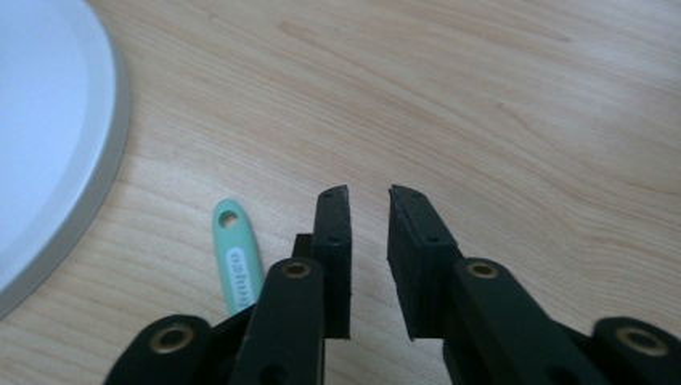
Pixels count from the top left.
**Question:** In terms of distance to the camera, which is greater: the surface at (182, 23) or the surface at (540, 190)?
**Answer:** the surface at (182, 23)

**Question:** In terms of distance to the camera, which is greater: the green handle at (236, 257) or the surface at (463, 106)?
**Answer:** the surface at (463, 106)

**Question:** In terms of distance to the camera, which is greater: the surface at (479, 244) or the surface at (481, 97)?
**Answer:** the surface at (481, 97)

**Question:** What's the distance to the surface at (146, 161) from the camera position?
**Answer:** 15.2 centimetres

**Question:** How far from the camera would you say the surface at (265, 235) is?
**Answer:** 14.3 centimetres

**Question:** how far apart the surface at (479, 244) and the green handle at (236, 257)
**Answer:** 9.8 centimetres

